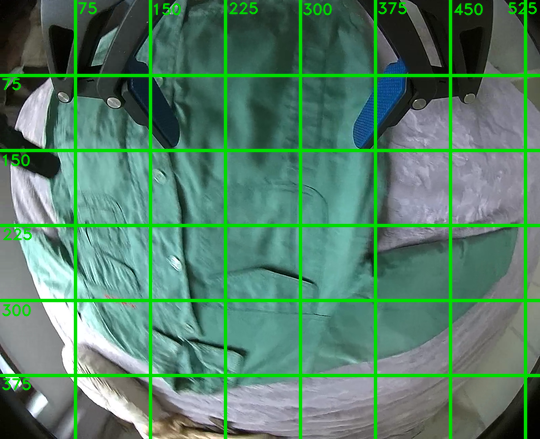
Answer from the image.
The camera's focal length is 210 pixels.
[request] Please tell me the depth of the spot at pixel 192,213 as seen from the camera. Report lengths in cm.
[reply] 22.2 centimetres
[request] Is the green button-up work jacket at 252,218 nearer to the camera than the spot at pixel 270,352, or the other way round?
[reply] the green button-up work jacket at 252,218
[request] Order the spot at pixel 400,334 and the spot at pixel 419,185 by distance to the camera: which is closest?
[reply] the spot at pixel 419,185
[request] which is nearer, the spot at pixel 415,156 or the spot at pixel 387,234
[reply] the spot at pixel 415,156
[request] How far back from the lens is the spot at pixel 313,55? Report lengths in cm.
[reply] 17.2 centimetres
